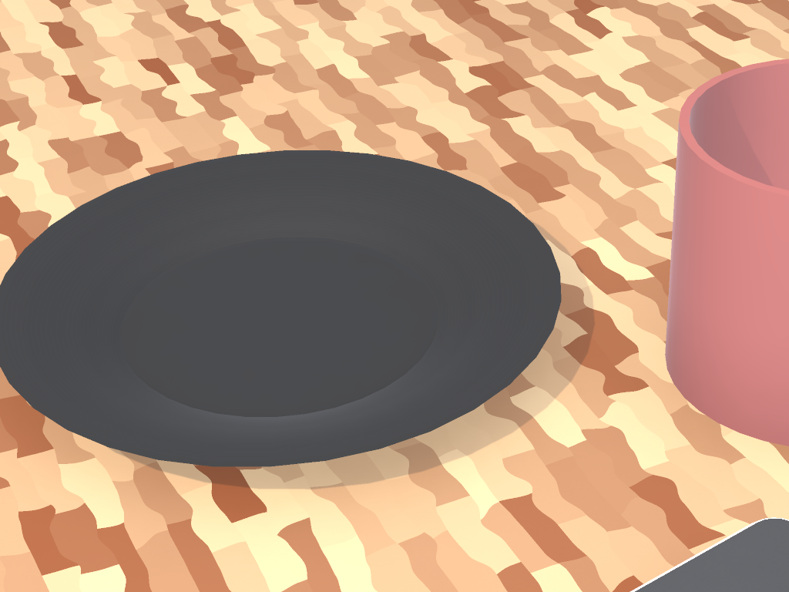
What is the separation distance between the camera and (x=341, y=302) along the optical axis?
58.3 cm

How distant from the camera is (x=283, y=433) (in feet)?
1.681

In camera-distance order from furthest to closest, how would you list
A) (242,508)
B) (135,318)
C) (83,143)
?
1. (83,143)
2. (135,318)
3. (242,508)

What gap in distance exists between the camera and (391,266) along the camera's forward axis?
600 mm

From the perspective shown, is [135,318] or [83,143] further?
[83,143]

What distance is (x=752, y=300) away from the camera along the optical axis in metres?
0.496

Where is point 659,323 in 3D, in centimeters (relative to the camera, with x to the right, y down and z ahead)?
(8.7, 0.9, 57.2)

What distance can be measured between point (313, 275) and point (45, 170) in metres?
0.140

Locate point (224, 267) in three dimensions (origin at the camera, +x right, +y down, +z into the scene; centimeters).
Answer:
(-5.9, -1.0, 60.4)

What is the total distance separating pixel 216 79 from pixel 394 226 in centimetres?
15.9

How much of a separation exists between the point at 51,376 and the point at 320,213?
0.427 ft

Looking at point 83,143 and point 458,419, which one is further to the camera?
point 83,143

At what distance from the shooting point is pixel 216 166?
0.639m

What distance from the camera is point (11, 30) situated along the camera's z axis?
78.6 centimetres

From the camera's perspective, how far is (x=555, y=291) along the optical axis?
0.559m

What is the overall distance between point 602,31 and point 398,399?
0.957ft

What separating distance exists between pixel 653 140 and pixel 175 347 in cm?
21.9

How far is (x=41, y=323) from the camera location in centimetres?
56.3

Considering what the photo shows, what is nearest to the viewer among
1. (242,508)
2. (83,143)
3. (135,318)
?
(242,508)

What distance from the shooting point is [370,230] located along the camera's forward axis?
2.020 ft

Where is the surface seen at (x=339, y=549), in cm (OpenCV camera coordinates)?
(-1.5, 7.1, 48.6)
